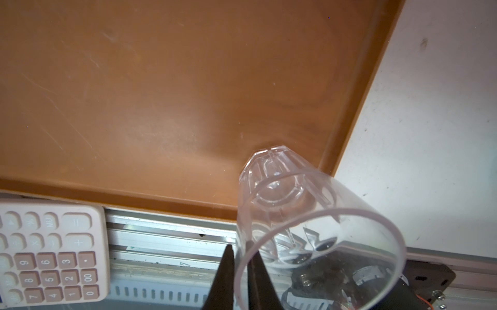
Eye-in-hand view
* **sideways offset of the calculator from fingertips:** Left 6.9 inches
* **camera depth of the calculator:** 6.5 inches
